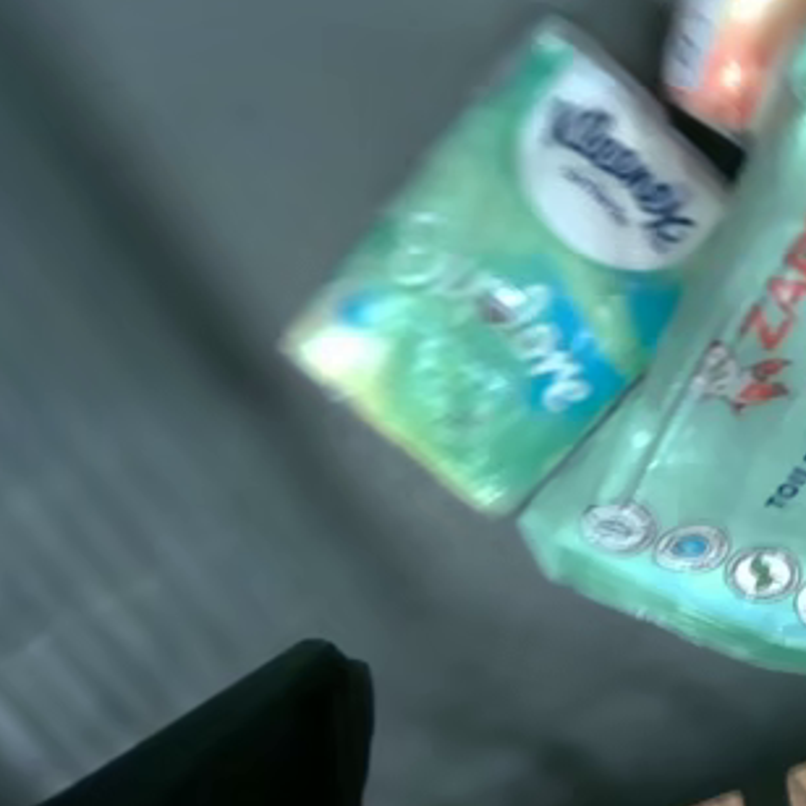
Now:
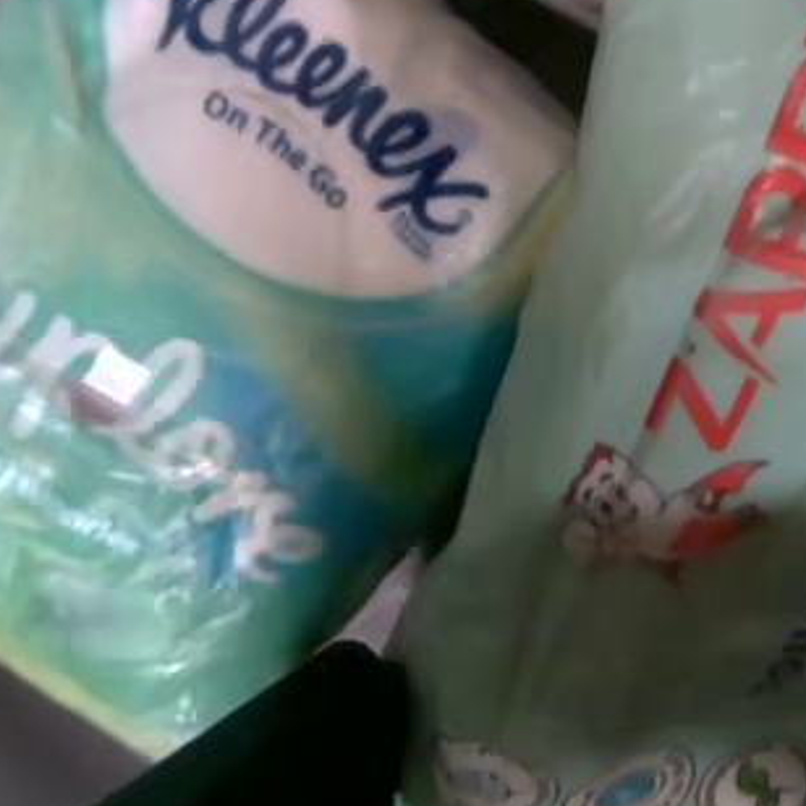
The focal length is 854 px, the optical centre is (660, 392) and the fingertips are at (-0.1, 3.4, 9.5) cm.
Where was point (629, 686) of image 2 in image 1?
[704, 476]
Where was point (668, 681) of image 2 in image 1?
[734, 474]
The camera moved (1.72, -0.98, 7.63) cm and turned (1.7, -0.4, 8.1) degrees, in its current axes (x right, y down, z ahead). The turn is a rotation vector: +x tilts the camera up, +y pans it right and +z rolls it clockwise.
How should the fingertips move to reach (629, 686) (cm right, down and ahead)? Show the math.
In image 1: (704, 476)
Lens distortion: small
Without the rotation = (704, 476) rotated by (-1.7, 0.4, -8.1) degrees = (723, 494)
Disparity in y = 494 - 686 = -192 px
Pixels from centre = 494 - 392 = 102 px
Depth = (focal length * move down - pixels from centre * move ahead) / disparity = (854 * (-0.98) - 102 * 7.63) / (-192) = (-836.92 - 778.26) / (-192) = -1615.18 / (-192) = 8.4 cm
Right of the camera = (x - centre x) * depth / focal length = (629 - 660) * 8.4 / 854 = -0.3 cm
Down from the camera = (y - centre y) * depth / focal length = (686 - 392) * 8.4 / 854 = 2.9 cm
From the fingertips = (right, down, depth) - fingertips = (-0.3, 2.9, 8.4) - (-0.1, 3.4, 9.5) = (-0.2, -0.5, -1.1) cm
Between the fingers? yes
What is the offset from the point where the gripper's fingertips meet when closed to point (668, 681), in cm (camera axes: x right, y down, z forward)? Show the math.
In image 1: (734, 474)
Lens distortion: small
Without the rotation = (734, 474) rotated by (-1.7, 0.4, -8.1) degrees = (753, 488)
Disparity in y = 488 - 681 = -193 px
Pixels from centre = 488 - 392 = 96 px
Depth = (focal length * move down - pixels from centre * move ahead) / disparity = (854 * (-0.98) - 96 * 7.63) / (-193) = (-836.92 - 732.48) / (-193) = -1569.4 / (-193) = 8.1 cm
Right of the camera = (x - centre x) * depth / focal length = (668 - 660) * 8.1 / 854 = 0.1 cm
Down from the camera = (y - centre y) * depth / focal length = (681 - 392) * 8.1 / 854 = 2.7 cm
From the fingertips = (right, down, depth) - fingertips = (0.1, 2.7, 8.1) - (-0.1, 3.4, 9.5) = (0.2, -0.7, -1.4) cm
Between the fingers? maybe
